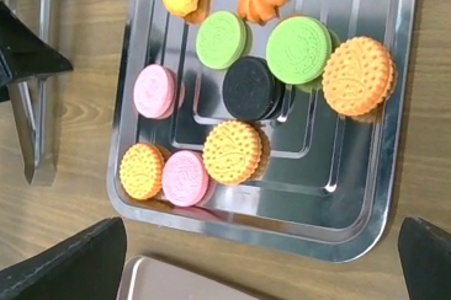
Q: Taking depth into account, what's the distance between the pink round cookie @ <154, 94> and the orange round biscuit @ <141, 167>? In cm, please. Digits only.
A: 6.3
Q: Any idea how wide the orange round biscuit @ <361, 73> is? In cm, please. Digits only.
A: 4.8
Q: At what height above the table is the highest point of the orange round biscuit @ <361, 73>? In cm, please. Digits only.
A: 2.2
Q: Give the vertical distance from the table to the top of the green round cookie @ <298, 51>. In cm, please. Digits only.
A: 1.6
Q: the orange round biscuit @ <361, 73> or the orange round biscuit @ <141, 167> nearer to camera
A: orange round biscuit @ <361, 73>
